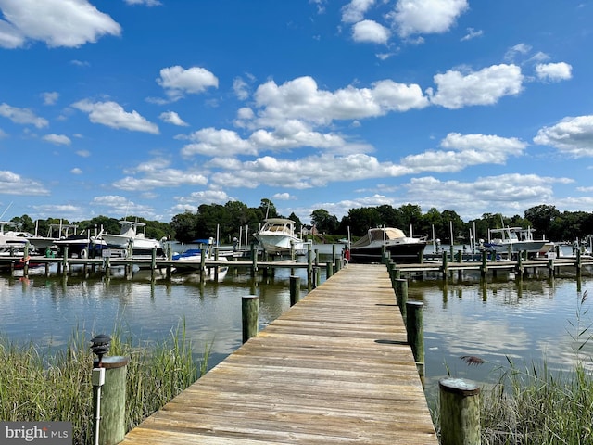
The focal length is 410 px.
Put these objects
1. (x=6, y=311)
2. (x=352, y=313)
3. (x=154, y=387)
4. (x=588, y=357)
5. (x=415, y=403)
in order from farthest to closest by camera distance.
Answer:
(x=6, y=311) → (x=588, y=357) → (x=352, y=313) → (x=154, y=387) → (x=415, y=403)

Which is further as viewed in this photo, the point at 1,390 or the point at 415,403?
the point at 1,390

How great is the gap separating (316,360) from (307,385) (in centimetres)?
83

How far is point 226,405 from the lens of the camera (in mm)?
3443

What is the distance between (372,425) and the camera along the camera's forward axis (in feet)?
10.2

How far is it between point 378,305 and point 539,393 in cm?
347

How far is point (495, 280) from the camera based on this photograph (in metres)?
24.9

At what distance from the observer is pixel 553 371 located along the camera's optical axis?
8.18 metres

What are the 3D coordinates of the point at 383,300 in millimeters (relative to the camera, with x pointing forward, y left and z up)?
(9359, -1970, -1780)

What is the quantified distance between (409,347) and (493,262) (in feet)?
77.7

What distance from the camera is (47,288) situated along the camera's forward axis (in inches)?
814

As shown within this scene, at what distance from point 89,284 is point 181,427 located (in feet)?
73.7

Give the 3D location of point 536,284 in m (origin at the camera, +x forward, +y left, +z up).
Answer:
(23.00, -13.44, -3.44)

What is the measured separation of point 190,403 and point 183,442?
69 centimetres

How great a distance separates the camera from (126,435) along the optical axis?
2.96 metres

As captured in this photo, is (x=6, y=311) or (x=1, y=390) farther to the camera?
(x=6, y=311)

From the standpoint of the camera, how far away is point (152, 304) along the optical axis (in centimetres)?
1650

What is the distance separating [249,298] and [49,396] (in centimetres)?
276

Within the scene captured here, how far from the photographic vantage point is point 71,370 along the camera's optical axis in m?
6.28

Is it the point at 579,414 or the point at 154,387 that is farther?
the point at 154,387

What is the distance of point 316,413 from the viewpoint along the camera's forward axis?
3312 mm

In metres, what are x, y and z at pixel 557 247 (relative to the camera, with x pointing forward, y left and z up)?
(30.78, -19.51, -1.91)

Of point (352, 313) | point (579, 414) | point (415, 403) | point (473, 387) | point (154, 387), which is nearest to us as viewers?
point (473, 387)
